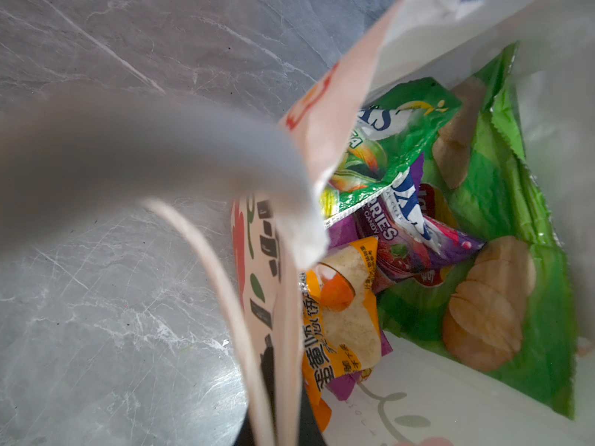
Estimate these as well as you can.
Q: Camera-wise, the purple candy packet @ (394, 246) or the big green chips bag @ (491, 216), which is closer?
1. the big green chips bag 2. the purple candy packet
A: 1
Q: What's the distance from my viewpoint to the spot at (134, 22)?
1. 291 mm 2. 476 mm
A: 1
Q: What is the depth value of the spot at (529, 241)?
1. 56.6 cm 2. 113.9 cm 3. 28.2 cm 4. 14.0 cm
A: 4
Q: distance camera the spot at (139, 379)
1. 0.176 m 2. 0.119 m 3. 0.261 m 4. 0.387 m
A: 3
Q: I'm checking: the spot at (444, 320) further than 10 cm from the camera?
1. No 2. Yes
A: 2
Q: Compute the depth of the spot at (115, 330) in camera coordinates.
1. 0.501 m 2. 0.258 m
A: 2
